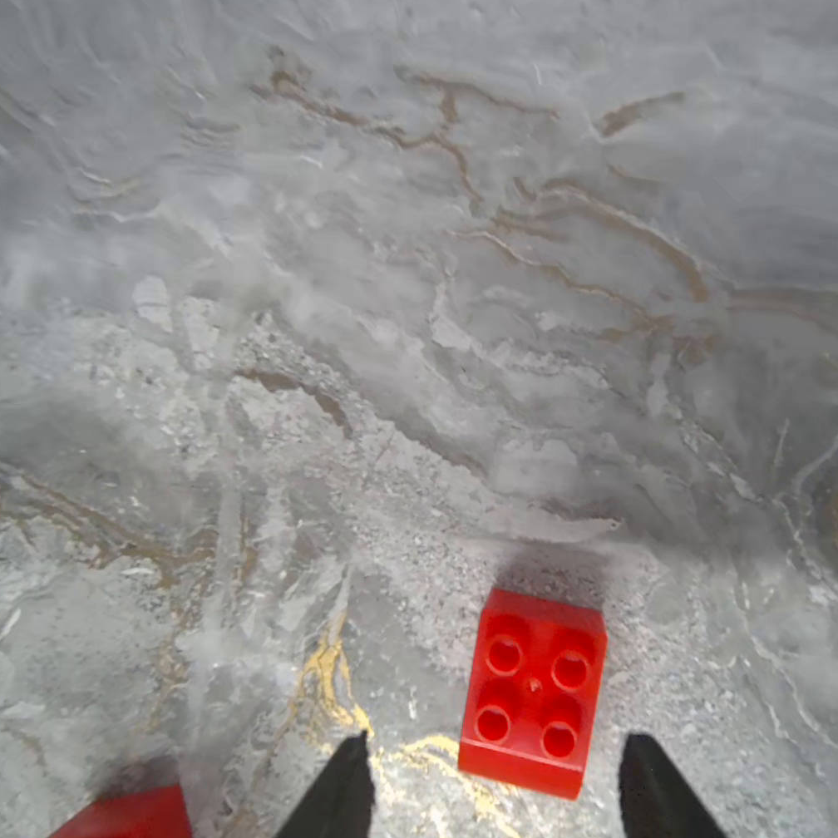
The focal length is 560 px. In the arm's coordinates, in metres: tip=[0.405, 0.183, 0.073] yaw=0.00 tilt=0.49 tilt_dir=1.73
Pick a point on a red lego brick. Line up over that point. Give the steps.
Red lego brick: pixel (539, 641)
Going straight down, the gripper lands at: (520, 675)
Offset right in the picture ≈ 0.004 m
Offset up in the picture ≈ 0.007 m
Picture right, in the arm's axes = (cos(yaw), sin(yaw)) = (cos(0.00), sin(0.00)) = (1.000, 0.000)
Picture up, in the arm's axes = (-sin(yaw), cos(yaw)) = (0.000, 1.000)
Move = offset right × picture right + offset up × picture up = 0.004 × (1.000, 0.000) + 0.007 × (0.000, 1.000) = (0.004, 0.007) m
Goal = tip + move = (0.405, 0.183) + (0.004, 0.007) = (0.409, 0.190) m
Distance to move = √(0.004² + 0.007²) = 0.008 m
Lined up before moving (within 0.02 m)? 0.008 < 0.02, so yes
